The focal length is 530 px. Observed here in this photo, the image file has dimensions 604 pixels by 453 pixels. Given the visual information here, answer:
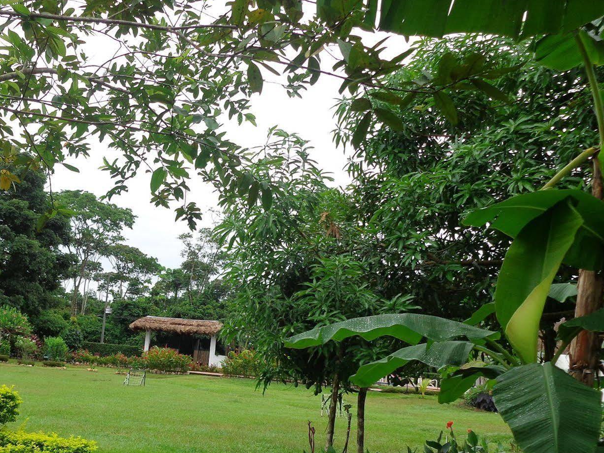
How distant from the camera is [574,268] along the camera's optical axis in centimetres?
423

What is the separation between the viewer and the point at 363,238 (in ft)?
17.1

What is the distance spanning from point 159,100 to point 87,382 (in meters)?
16.9

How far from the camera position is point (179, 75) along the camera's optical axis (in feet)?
9.70

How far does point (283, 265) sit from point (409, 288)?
128 centimetres

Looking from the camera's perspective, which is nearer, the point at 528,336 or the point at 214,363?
the point at 528,336

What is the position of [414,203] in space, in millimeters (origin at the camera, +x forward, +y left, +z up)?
(4476, -886, 167)

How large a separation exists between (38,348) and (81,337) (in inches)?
140

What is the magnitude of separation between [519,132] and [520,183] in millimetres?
617

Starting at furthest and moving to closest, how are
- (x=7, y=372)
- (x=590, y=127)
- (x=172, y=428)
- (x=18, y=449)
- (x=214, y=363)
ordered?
(x=214, y=363)
(x=7, y=372)
(x=172, y=428)
(x=18, y=449)
(x=590, y=127)

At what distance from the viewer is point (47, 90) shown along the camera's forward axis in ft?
9.27

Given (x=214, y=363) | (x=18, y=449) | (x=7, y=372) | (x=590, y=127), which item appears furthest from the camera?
(x=214, y=363)

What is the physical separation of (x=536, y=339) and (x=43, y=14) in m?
2.39

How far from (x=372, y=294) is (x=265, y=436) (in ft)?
20.4

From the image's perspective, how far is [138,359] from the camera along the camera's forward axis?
25.6 metres

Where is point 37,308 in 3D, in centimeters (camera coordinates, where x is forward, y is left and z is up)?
(2683, 1432, -442)

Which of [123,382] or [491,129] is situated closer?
[491,129]

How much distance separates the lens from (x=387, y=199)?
17.0 feet

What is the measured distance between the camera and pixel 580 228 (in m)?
2.24

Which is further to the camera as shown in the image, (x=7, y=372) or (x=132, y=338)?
(x=132, y=338)

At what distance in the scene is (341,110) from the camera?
4.88 metres

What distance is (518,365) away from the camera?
7.27 ft

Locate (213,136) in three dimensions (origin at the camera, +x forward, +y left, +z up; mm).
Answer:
(2207, 373, 367)
